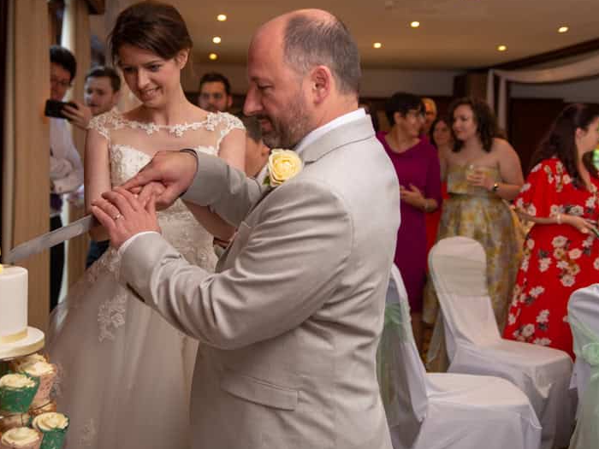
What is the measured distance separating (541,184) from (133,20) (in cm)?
269

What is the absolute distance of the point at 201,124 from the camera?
7.54ft

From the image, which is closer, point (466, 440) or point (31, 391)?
point (31, 391)

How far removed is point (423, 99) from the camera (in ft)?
18.5

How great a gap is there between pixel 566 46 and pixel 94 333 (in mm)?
10836

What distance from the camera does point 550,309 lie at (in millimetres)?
4031

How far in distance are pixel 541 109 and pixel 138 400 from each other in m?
13.8

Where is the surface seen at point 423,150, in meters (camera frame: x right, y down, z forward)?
(0.79, -0.47, 5.00)

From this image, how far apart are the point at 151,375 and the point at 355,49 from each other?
43.8 inches

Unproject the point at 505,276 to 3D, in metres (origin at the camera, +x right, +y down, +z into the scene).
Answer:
(1.29, 0.33, 4.90)

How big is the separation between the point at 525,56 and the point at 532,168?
30.0ft

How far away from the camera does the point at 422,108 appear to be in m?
4.92

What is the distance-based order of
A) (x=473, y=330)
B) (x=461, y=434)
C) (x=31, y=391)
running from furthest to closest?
1. (x=473, y=330)
2. (x=461, y=434)
3. (x=31, y=391)

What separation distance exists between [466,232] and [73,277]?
2882 millimetres

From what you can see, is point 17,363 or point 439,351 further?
point 439,351

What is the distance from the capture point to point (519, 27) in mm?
9968

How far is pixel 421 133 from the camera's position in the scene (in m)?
6.32

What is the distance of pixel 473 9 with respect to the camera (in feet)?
28.7

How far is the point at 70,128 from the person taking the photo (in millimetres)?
5359

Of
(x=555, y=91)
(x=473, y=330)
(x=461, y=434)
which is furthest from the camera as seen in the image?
(x=555, y=91)

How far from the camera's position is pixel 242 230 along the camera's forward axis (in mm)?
1487

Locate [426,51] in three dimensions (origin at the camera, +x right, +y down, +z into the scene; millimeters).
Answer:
(2039, -2774, 12504)
